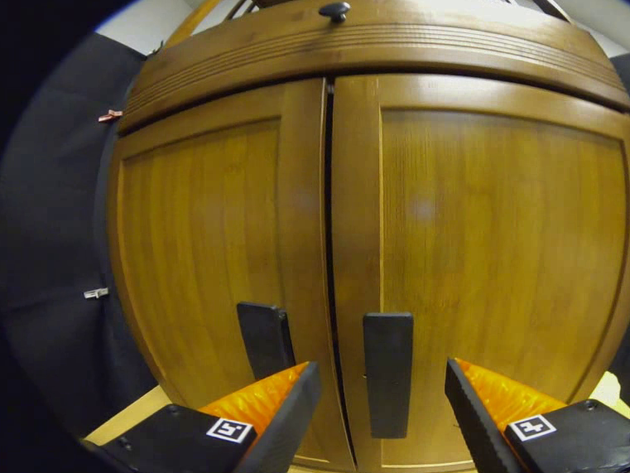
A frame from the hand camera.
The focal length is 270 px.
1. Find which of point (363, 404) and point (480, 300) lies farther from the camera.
Point (363, 404).
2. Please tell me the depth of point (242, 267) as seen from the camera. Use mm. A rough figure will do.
204mm.
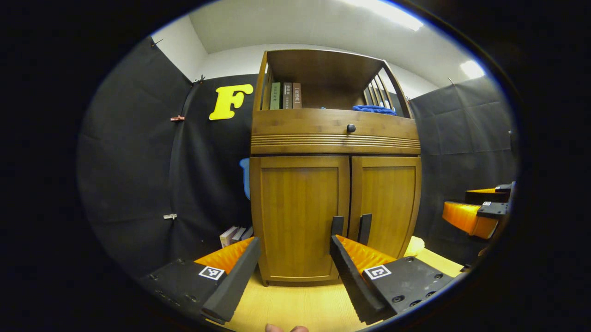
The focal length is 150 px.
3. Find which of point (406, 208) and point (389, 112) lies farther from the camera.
Point (389, 112).
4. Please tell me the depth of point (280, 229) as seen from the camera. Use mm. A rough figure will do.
396mm.
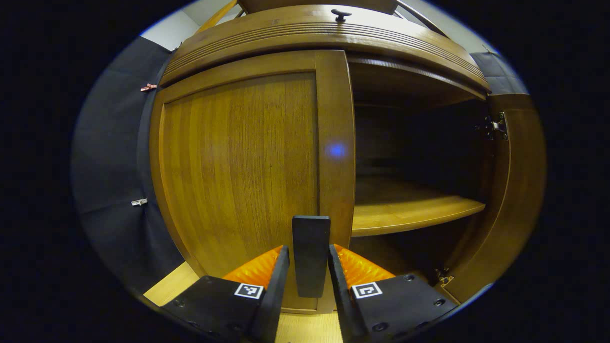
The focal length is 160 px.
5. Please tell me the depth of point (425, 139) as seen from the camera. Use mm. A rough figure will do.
351mm.
